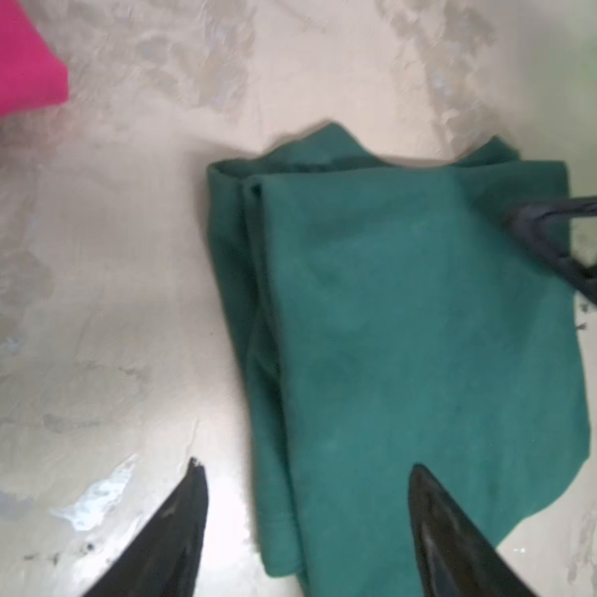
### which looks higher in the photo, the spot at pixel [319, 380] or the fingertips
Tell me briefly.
In the photo, the spot at pixel [319, 380] appears higher than the fingertips.

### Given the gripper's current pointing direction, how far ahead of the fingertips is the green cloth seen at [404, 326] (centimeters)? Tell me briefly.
About 9.4 cm, forward only.

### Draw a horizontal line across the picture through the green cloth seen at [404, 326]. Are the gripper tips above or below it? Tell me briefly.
In the picture, the gripper tips are below the green cloth seen at [404, 326].

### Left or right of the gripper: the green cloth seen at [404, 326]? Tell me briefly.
I'd say right.

